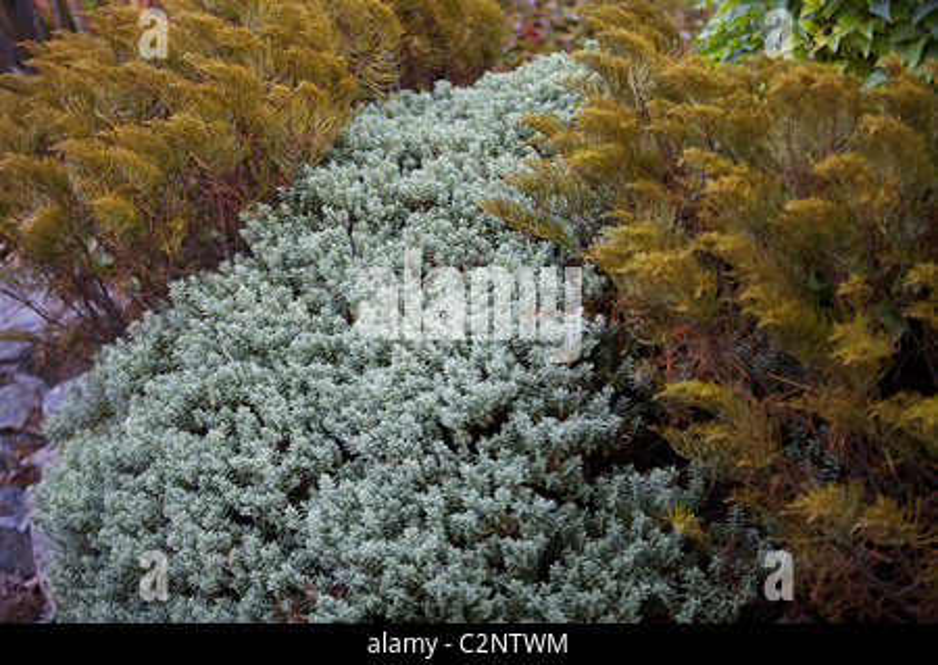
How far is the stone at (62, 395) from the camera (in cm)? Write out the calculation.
Edge pixels: (41, 409), (82, 376)
True size: about 30.2 cm
Apparent size = sqrt((82 - 41)^2 + (409 - 376)^2) = 53 px
Focal length: about 690 px
Depth = focal length * true size / apparent size = 690 * 30.2 / 53 = 393.2 cm
